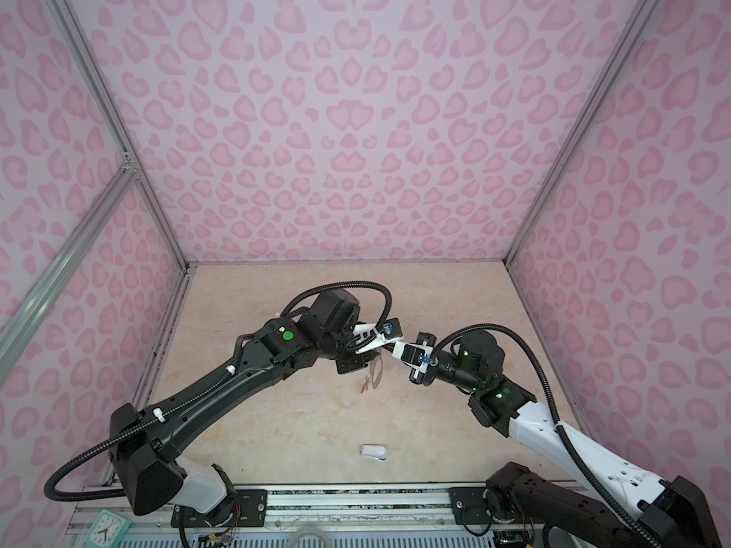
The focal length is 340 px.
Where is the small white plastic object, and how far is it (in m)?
(370, 451), 0.810 m
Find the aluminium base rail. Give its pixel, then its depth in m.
(468, 503), 0.748 m
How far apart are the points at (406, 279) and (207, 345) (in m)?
0.685
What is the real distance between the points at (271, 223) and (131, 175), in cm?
41.1
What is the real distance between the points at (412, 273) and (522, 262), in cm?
38.8
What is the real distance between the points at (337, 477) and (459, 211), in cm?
85.7
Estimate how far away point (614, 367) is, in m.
0.835
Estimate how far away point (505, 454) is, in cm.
82.1
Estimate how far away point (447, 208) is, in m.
1.096
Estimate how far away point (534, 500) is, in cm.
59.0
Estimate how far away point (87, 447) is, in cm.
37.8
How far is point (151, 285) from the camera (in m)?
1.083
